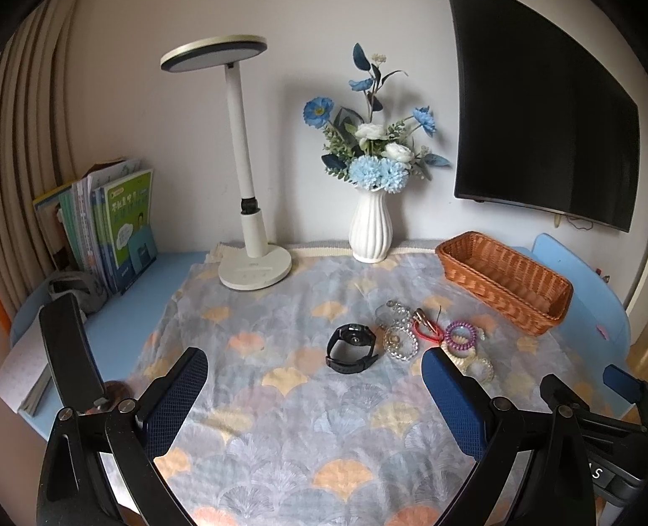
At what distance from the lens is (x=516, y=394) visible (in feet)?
0.800

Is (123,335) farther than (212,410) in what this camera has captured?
Yes

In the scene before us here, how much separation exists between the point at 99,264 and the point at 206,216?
0.302 meters

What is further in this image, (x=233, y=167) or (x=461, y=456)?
(x=233, y=167)

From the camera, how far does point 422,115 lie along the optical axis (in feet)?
1.310

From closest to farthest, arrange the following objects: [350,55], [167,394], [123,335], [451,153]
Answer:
[167,394], [123,335], [350,55], [451,153]

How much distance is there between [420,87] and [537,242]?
0.546 m

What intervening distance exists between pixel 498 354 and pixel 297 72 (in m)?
0.646

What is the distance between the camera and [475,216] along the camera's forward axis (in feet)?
1.952

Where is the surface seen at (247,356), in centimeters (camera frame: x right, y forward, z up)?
(-10.8, 33.8, -13.2)

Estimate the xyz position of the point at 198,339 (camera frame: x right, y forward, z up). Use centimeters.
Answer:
(-19.8, 36.0, -12.0)

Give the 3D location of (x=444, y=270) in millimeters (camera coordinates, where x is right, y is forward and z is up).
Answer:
(256, 509, -15)

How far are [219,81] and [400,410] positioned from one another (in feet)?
2.262

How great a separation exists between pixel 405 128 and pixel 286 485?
2.103 ft

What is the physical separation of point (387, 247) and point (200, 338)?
1.298ft

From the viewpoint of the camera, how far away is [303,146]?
1.726 feet

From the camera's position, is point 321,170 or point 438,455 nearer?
point 438,455

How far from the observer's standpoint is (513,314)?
0.357 metres

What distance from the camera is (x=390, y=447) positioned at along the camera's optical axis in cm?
21.9

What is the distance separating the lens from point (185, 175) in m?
0.547

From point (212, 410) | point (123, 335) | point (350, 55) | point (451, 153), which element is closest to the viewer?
point (212, 410)

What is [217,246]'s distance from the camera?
587 mm

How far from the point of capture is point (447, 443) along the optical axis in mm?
211
